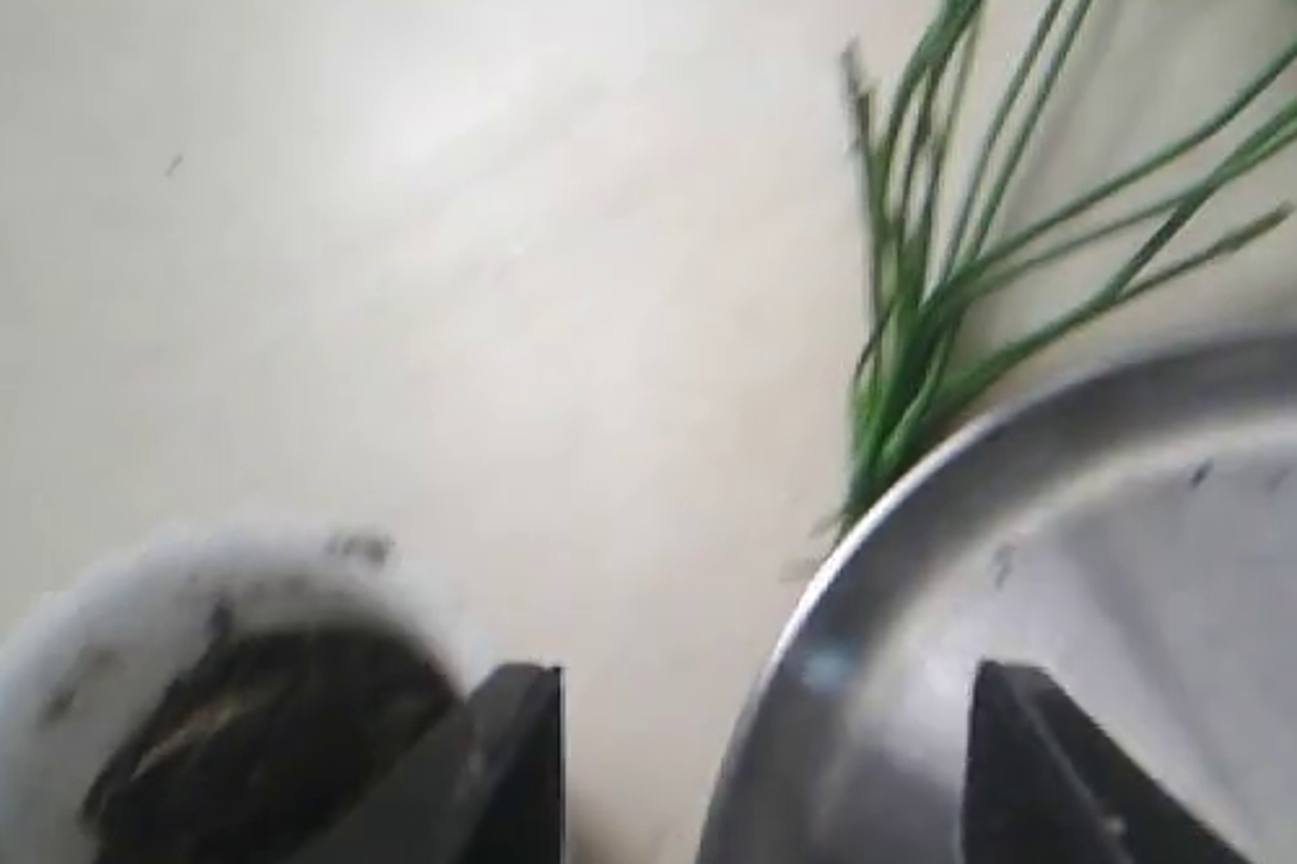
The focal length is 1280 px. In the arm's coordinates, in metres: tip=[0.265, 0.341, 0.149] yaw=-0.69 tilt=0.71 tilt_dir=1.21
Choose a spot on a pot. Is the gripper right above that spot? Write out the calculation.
Pot: pixel (27, 701)
Going straight down, the gripper lands at: (963, 791)
Offset right in the picture: about -0.157 m
Offset up in the picture: about 0.013 m
Picture right, in the arm's axes = (cos(yaw), sin(yaw)) = (cos(-0.69), sin(-0.69)) = (0.771, -0.637)
Picture up, in the arm's axes = (-sin(yaw), cos(yaw)) = (0.637, 0.771)
Move = offset right * picture right + offset up * picture up = -0.157 * (0.771, -0.637) + 0.013 * (0.637, 0.771) = (-0.113, 0.110) m
Target = tip + move = (0.265, 0.341) + (-0.113, 0.110) = (0.152, 0.451) m
Distance to move = sqrt((-0.113)^2 + 0.110^2) = 0.158 m
Lined up (within 0.02 m)? 0.158 >= 0.02, so no
